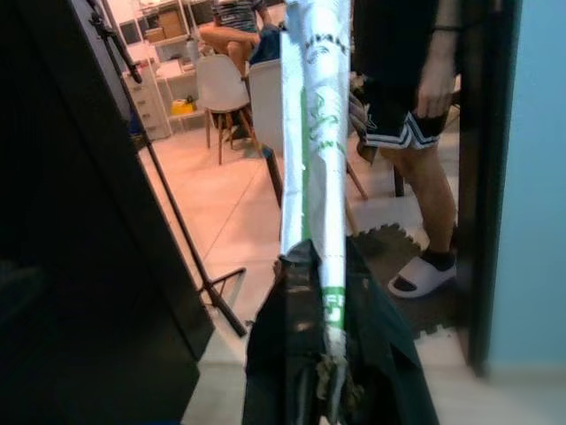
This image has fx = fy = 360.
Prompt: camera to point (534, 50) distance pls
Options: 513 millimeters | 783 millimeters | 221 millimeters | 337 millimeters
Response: 513 millimeters

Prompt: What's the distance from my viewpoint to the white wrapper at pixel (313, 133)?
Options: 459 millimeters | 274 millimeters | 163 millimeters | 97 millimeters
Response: 97 millimeters

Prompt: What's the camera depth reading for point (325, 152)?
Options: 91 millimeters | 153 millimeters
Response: 91 millimeters

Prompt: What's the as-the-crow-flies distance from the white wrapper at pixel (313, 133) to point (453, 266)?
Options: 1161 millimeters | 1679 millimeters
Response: 1161 millimeters

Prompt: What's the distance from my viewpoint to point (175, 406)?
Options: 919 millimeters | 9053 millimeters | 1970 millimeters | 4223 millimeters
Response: 919 millimeters

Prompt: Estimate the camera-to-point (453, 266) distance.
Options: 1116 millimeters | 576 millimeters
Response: 1116 millimeters

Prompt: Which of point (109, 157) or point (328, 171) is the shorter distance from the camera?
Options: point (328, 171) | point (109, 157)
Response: point (328, 171)

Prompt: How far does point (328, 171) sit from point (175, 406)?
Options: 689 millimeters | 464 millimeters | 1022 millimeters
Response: 1022 millimeters

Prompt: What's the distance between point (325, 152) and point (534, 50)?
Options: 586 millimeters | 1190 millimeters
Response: 586 millimeters

